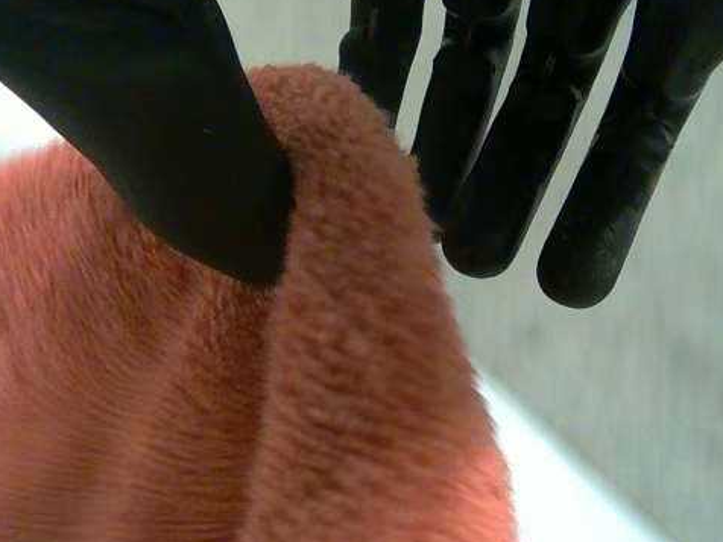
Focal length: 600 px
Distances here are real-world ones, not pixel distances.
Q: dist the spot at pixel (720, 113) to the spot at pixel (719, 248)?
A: As the crow flies, the spot at pixel (720, 113) to the spot at pixel (719, 248) is 0.123 m.
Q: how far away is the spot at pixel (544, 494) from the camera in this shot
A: The camera's distance to the spot at pixel (544, 494) comes out to 0.505 m.
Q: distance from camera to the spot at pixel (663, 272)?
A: In camera coordinates, the spot at pixel (663, 272) has a depth of 0.560 m.
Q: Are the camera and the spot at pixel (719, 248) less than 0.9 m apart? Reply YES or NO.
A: YES.
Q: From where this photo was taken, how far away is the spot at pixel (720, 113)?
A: The spot at pixel (720, 113) sits 0.529 m from the camera.
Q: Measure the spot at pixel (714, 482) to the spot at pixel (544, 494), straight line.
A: The actual distance between the spot at pixel (714, 482) and the spot at pixel (544, 494) is close to 0.188 m.
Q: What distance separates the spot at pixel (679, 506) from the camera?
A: In this image, the depth of the spot at pixel (679, 506) is roughly 0.567 m.
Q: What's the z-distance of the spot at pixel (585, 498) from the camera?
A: Looking through the camera, the spot at pixel (585, 498) is about 0.542 m away.
